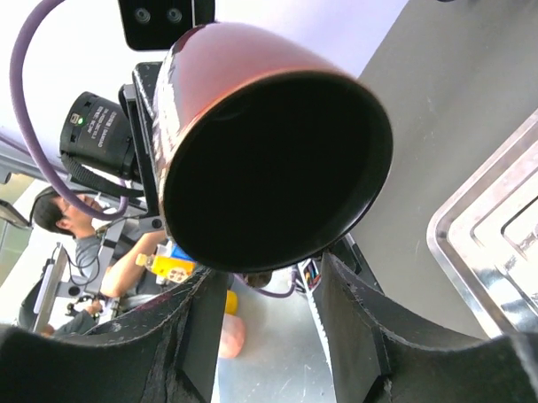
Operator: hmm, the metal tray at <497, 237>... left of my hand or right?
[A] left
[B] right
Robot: B
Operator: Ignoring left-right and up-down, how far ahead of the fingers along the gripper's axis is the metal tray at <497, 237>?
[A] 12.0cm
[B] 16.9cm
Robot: A
